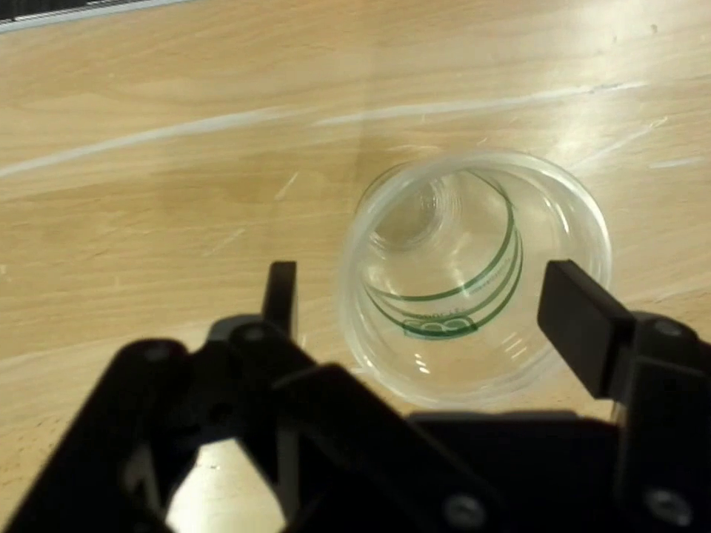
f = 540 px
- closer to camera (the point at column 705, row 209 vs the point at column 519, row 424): point at column 519, row 424
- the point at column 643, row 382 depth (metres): 0.096
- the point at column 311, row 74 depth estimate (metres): 0.256
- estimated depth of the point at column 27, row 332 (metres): 0.278
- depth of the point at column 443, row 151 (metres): 0.273
